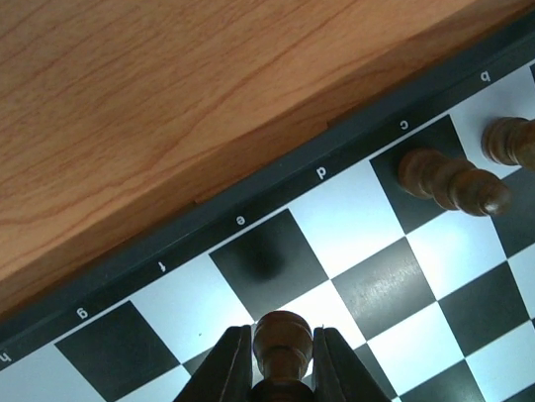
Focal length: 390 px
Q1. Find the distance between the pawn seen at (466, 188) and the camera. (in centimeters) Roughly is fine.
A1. ~10 centimeters

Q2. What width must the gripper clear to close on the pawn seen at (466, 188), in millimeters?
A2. ~14 millimeters

